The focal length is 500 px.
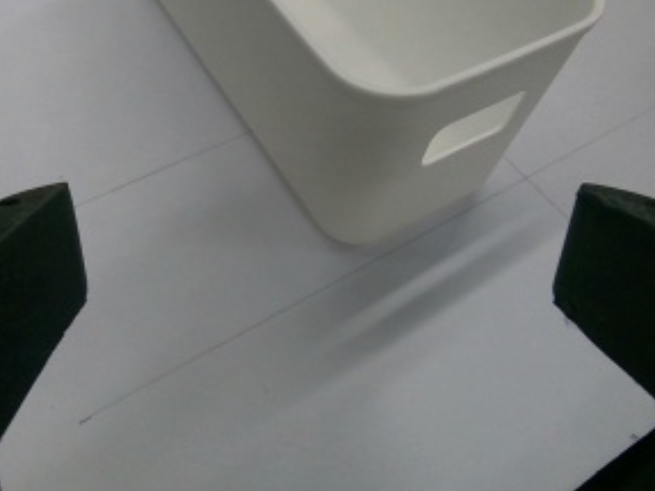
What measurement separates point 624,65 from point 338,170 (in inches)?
8.52

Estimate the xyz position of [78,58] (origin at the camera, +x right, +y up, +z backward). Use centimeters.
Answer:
(-14.2, 10.7, -27.1)

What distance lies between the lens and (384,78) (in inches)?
10.60

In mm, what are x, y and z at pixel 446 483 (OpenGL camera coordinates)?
(41, -83, -176)

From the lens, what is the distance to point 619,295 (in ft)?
0.277

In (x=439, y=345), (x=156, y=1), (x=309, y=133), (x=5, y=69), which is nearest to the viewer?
(x=309, y=133)

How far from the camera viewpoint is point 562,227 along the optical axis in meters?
0.233

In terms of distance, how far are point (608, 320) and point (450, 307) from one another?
0.122 m

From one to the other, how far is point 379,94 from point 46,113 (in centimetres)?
20.2

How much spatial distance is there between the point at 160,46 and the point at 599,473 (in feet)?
0.954

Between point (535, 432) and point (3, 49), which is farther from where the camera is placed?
point (3, 49)

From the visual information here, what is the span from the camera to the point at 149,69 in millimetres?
269

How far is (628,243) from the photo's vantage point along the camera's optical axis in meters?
0.082

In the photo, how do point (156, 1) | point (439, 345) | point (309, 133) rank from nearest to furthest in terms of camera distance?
point (309, 133) → point (439, 345) → point (156, 1)

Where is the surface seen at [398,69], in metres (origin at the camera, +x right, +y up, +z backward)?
(0.037, 0.094, -0.269)

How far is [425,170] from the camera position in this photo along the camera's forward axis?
179mm

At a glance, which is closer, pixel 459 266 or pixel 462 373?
pixel 462 373

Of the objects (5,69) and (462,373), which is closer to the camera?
(462,373)

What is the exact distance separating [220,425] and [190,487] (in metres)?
0.022

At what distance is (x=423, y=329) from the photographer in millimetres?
203

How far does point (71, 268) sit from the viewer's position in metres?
0.086

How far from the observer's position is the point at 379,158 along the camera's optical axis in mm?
158
